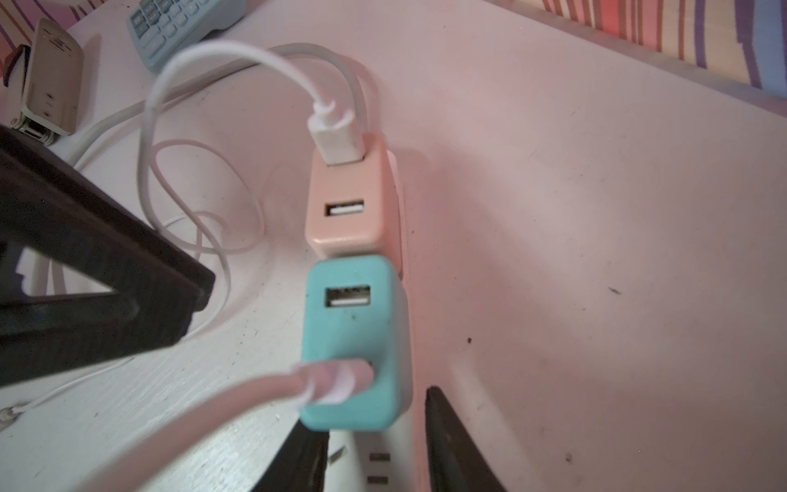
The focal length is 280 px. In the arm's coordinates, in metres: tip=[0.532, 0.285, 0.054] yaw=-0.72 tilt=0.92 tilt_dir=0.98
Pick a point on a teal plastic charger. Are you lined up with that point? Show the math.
Teal plastic charger: pixel (353, 340)
Spot straight below the gripper: (382, 402)
Gap right in the picture ≈ -0.004 m
Gap up in the picture ≈ 0.015 m
Picture right, in the arm's axes = (cos(yaw), sin(yaw)) = (cos(-0.72), sin(-0.72)) = (0.752, -0.659)
Picture up, in the arm's axes = (-sin(yaw), cos(yaw)) = (0.659, 0.752)
Move = gap right * picture right + gap up * picture up = -0.004 * (0.752, -0.659) + 0.015 * (0.659, 0.752) = (0.007, 0.014) m
Goal = tip + move = (0.532, 0.285) + (0.007, 0.014) = (0.539, 0.299) m
Length of the move = sqrt(0.007^2 + 0.014^2) = 0.016 m
Lined up (within 0.02 m)? 0.016 < 0.02, so yes
